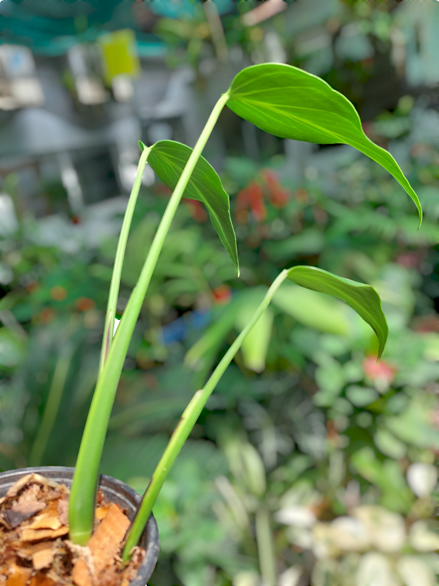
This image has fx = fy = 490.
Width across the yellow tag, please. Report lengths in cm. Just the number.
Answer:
11.3
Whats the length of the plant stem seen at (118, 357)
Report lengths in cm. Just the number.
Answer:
22.6
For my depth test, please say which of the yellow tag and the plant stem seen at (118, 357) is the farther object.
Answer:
yellow tag
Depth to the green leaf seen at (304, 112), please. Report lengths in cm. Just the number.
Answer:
23.3
